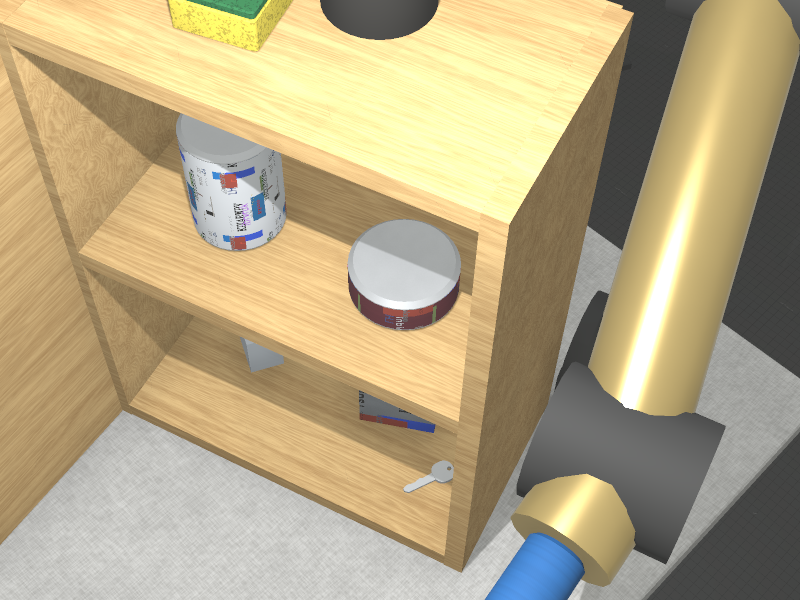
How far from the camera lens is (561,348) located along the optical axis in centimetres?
120.8

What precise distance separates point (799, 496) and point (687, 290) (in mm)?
1296

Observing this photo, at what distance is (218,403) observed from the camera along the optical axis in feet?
3.76

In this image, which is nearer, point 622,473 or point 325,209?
point 622,473

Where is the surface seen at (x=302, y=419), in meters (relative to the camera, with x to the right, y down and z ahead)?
(-0.091, 0.112, 1.138)

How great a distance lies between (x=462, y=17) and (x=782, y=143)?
1.73 metres

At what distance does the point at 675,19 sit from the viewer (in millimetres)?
2546

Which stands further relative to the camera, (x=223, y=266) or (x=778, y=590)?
(x=778, y=590)

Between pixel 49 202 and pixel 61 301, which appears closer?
pixel 49 202

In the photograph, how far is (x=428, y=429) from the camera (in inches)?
44.35

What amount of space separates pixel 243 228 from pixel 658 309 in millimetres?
340

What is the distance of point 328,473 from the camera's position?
110.6 centimetres

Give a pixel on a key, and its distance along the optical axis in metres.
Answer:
(435, 475), 1.102 metres

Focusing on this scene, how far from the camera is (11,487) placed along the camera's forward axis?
3.438 ft

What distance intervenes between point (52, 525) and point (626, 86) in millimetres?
1665

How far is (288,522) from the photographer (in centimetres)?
109.6

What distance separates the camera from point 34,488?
1.08 m

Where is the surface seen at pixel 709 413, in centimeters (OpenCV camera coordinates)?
(29.7, 10.9, 116.7)
